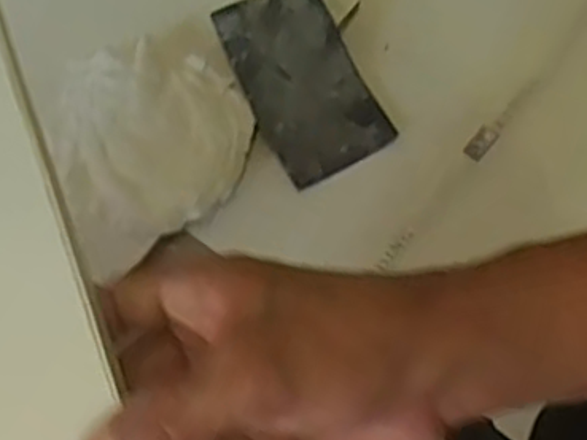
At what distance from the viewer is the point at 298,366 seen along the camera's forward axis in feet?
0.944

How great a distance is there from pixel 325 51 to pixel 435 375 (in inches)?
24.28

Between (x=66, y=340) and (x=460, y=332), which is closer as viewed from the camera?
(x=460, y=332)

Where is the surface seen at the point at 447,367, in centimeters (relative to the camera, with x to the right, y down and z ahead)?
(5.1, 4.9, 30.0)

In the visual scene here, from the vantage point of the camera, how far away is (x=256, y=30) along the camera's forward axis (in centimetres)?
84.3

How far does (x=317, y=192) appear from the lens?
33.19 inches

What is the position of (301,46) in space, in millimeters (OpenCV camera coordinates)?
(8, -167, 864)

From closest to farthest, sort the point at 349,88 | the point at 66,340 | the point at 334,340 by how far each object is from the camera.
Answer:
the point at 334,340, the point at 66,340, the point at 349,88

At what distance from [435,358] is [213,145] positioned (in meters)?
0.554

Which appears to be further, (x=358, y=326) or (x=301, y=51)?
(x=301, y=51)

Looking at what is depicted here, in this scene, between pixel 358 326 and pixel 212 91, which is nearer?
pixel 358 326

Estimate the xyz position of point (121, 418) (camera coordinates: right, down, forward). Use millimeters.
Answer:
(-54, 63, 290)

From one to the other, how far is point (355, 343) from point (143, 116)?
573mm

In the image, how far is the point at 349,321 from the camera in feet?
0.960

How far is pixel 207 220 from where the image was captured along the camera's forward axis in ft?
2.663

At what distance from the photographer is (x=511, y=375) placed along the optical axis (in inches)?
12.28

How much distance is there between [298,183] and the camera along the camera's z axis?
847 millimetres

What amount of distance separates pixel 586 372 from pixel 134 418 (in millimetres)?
159

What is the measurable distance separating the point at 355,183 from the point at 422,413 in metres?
0.555

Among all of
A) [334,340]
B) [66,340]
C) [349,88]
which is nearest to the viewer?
[334,340]

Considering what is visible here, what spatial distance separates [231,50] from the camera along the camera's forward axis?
84.4 cm

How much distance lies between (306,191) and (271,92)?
3.93 inches

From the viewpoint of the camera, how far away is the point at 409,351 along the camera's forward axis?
295 mm
